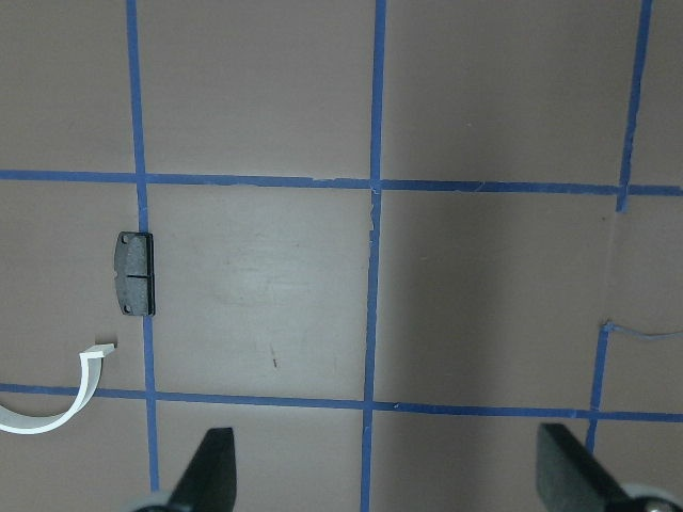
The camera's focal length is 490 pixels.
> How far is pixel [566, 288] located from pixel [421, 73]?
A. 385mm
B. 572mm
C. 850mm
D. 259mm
D
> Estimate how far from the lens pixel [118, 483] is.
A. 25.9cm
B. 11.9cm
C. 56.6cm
C
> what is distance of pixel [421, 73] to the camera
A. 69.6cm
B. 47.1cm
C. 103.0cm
B
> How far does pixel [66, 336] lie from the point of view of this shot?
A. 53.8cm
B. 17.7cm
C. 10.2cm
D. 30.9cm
A
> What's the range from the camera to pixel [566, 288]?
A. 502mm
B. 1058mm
A
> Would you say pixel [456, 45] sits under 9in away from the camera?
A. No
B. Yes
A
